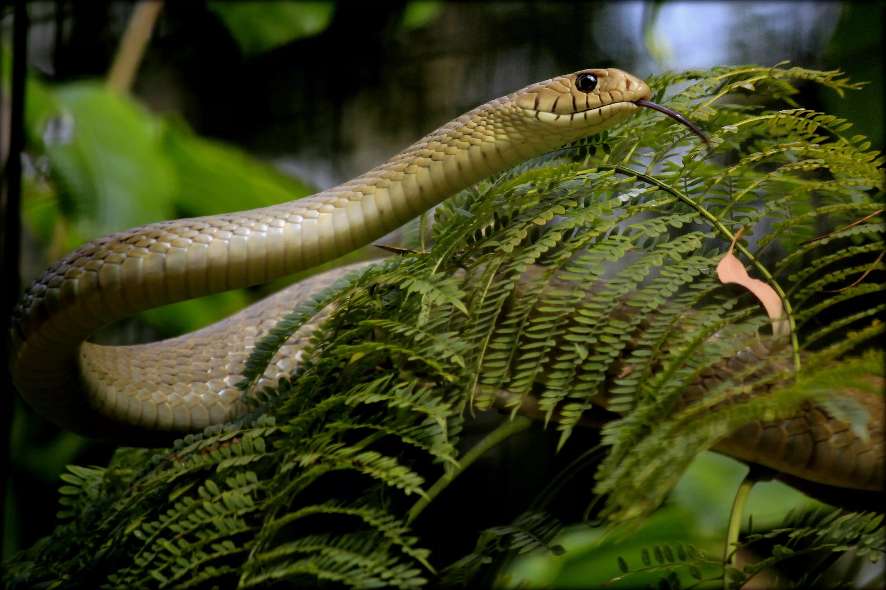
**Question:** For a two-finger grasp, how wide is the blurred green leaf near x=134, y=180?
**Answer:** 2.8 inches.

